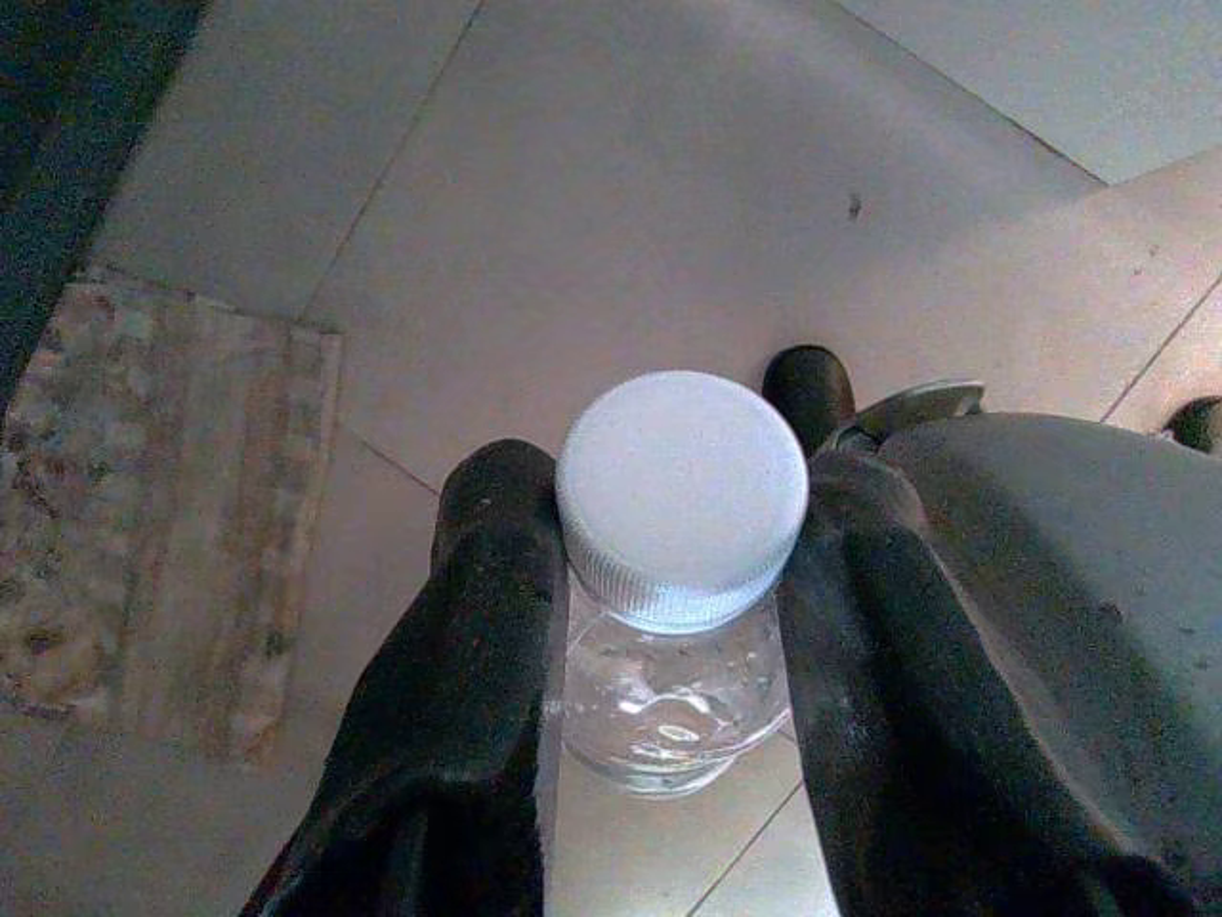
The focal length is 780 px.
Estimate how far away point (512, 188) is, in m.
0.644
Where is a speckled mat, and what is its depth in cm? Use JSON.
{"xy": [151, 518], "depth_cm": 72.2}
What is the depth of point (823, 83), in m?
0.607
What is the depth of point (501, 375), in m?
0.669
